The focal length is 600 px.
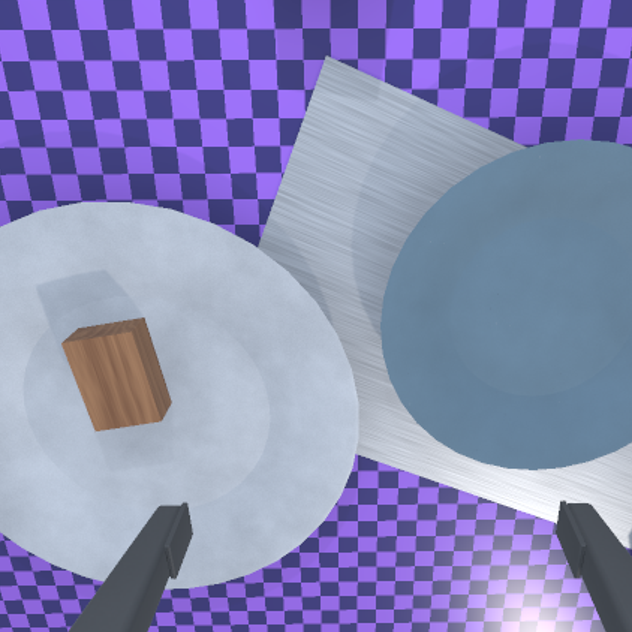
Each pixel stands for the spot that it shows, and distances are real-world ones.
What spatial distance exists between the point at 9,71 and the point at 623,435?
15.63 inches

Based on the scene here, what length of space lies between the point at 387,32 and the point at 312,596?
1.231 ft

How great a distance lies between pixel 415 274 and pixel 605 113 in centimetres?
13.0

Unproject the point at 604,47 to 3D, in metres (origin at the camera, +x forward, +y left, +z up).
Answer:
(0.303, -0.146, 0.136)

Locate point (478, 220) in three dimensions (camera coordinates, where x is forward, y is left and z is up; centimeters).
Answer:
(32.4, -8.8, 5.1)

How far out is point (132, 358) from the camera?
342mm

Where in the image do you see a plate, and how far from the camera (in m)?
(556, 304), 0.345 m

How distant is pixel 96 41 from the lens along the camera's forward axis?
31.4 centimetres

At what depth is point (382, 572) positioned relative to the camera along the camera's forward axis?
0.424 metres

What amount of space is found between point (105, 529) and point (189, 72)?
29.4cm

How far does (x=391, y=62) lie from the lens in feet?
1.019

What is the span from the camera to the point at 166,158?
332 millimetres

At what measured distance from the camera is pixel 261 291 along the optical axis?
1.113 ft

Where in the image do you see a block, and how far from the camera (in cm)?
(117, 373), 34.5 cm

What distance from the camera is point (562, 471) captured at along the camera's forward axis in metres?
0.388

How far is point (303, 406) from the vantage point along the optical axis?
14.45 inches
